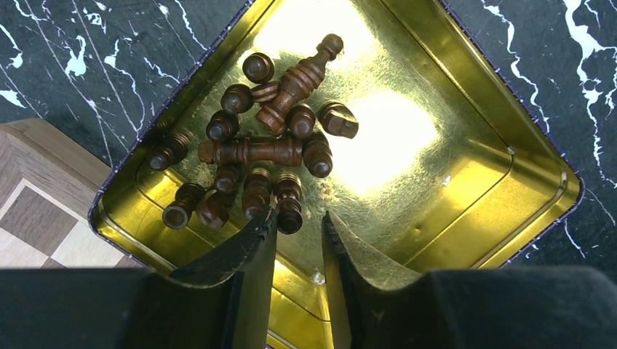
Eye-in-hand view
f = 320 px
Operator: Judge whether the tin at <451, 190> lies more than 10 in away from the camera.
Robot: no
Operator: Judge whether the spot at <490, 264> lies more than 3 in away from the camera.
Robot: yes
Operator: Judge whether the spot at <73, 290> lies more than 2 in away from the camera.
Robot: no
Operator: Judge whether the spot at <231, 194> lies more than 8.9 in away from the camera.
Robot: no
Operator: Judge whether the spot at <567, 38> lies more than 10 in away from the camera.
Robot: no
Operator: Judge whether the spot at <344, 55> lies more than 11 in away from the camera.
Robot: no
